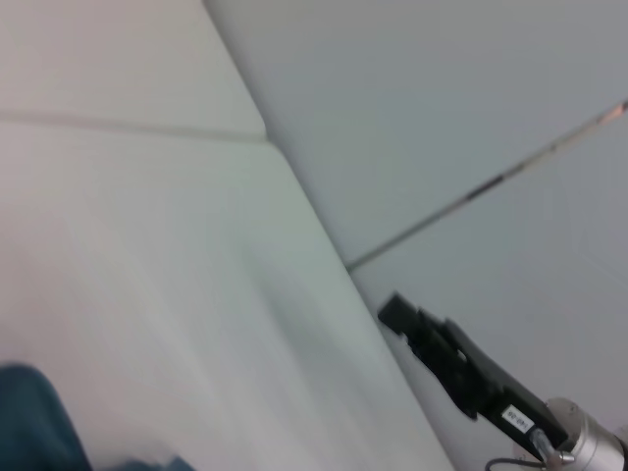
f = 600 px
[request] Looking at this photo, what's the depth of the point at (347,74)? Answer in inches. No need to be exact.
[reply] Around 27 inches.
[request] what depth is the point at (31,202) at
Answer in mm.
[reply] 396 millimetres or so.
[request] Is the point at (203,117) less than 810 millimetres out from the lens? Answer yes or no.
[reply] yes
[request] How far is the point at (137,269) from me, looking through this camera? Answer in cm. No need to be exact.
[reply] I'd estimate 44 centimetres.
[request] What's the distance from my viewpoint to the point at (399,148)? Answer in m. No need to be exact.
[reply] Somewhere near 0.66 metres.
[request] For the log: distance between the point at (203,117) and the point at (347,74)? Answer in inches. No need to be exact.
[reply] About 7 inches apart.
